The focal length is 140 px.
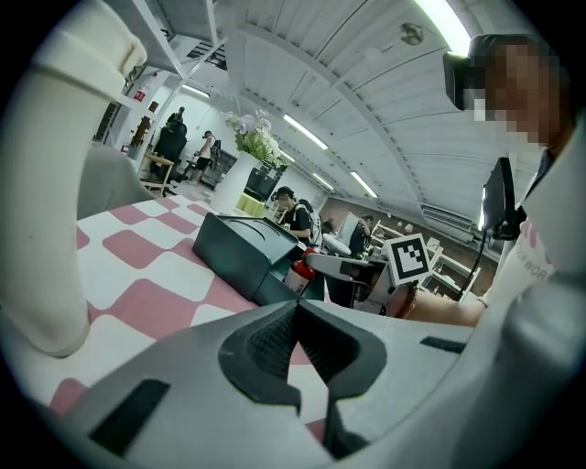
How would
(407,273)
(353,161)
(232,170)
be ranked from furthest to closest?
(353,161) > (232,170) > (407,273)

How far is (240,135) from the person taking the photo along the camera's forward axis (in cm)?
40.0

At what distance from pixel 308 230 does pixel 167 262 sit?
1.525m

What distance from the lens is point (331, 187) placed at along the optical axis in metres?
4.719

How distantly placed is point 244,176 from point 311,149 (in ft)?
14.531

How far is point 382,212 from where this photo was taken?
4005mm

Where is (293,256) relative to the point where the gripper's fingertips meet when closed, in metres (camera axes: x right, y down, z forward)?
(-0.010, 0.027, 0.325)

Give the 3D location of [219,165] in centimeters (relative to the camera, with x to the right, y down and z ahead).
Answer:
(-238.7, -212.7, 386.1)

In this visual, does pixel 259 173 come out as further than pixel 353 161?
Yes

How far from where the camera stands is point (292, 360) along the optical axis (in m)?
0.142

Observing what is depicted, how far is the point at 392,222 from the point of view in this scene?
369.2 centimetres

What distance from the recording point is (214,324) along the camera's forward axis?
0.062 m

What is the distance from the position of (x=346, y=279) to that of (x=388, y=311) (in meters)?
0.093

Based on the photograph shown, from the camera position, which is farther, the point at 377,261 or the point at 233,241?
the point at 233,241

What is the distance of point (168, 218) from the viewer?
25.1 cm

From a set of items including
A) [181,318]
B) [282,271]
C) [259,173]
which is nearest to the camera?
[181,318]

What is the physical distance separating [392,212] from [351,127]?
9.357ft

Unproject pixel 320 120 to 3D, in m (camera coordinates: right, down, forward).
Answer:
(0.597, -2.572, 2.659)

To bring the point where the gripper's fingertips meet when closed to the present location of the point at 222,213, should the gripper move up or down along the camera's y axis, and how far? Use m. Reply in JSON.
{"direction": "up", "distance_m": 0.121}

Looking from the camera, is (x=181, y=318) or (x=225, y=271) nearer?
(x=181, y=318)

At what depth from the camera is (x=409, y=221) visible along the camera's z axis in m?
3.384

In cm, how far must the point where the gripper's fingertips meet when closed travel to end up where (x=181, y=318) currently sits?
14.1

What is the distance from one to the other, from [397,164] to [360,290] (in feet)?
10.101

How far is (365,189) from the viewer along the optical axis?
4.178 metres

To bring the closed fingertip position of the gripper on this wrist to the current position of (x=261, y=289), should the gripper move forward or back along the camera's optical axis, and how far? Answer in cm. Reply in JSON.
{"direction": "forward", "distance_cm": 9.1}

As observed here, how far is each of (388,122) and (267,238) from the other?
9.121ft

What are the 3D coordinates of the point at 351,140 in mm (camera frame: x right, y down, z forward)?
(1328, -2130, 2752)
